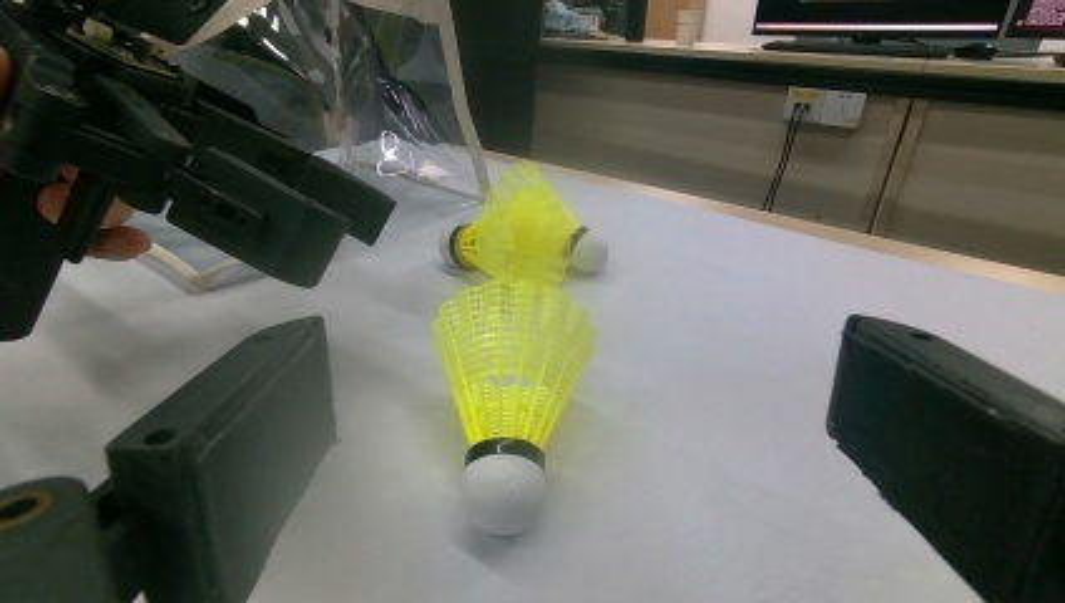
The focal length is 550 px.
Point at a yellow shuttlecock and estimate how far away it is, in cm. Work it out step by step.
Position in the image: (511, 327)
Edges: (514, 282), (514, 533)
Size in pixels = 533 - 282 = 251 px
Actual size ~ 8.7 cm
Depth = focal length * actual size / size in pixels = 550 * 8.7 / 251 = 19.1 cm
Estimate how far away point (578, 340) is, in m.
0.206
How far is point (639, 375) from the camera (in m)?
0.255
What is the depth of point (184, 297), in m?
0.310
